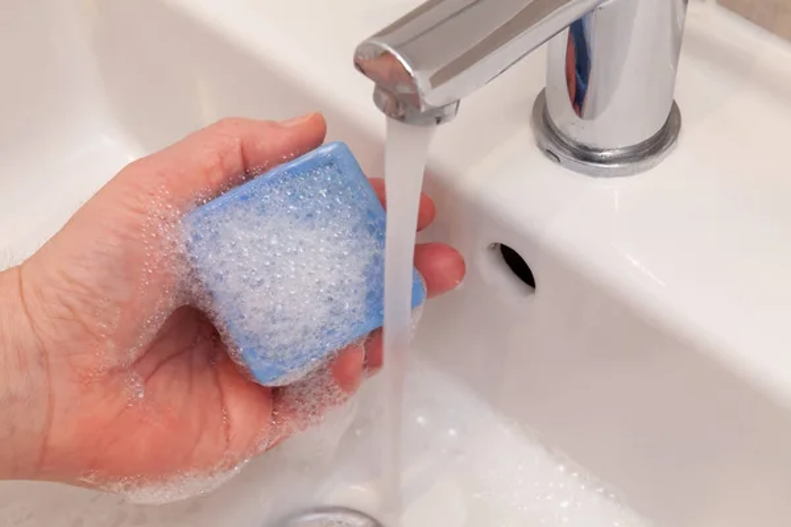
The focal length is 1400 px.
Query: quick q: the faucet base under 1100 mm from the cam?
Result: yes
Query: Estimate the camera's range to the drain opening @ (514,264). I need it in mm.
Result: 526
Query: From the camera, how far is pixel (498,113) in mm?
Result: 525
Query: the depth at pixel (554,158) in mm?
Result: 509
